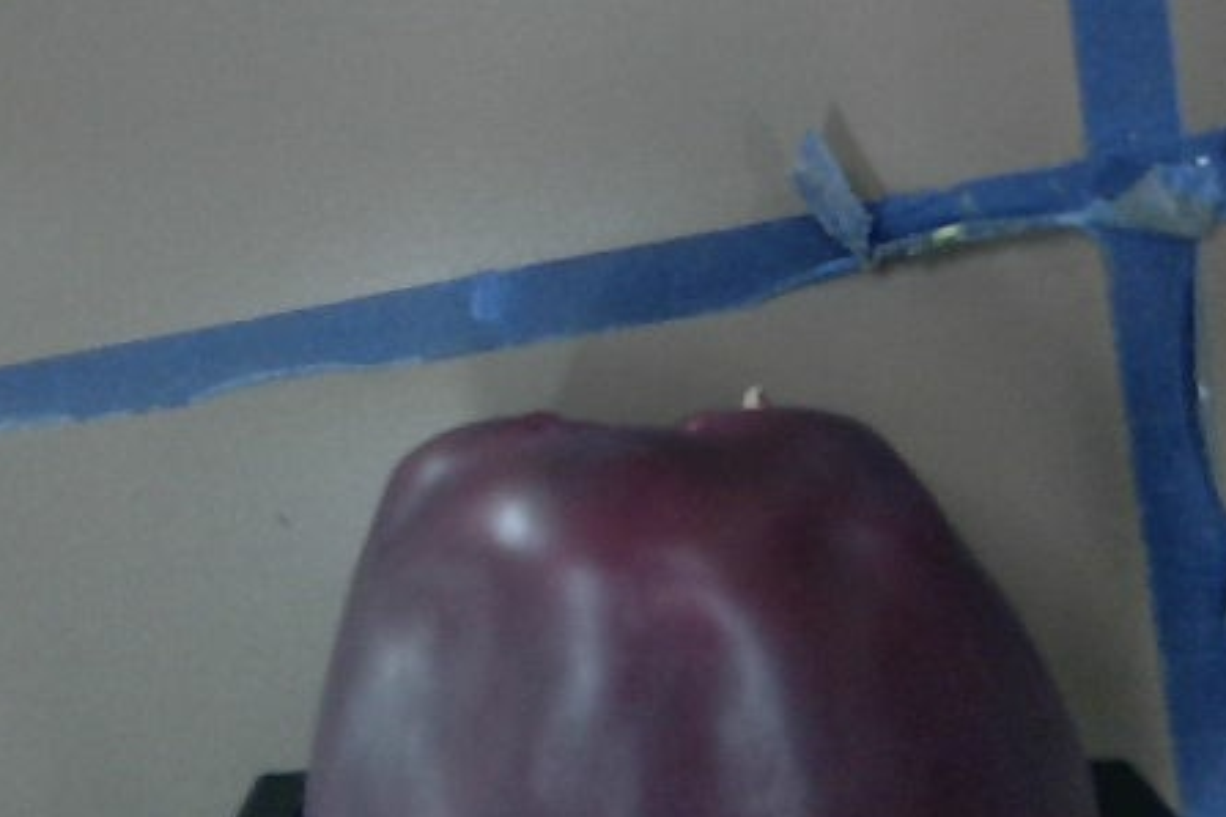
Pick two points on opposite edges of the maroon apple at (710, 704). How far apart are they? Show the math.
True size ≈ 8.1 cm
Edge pixels: (322, 704), (1062, 704)
Apparent size = 1062 - 322 = 740 px
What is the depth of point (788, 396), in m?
0.153
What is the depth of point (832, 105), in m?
0.147
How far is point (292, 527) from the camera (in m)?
0.173
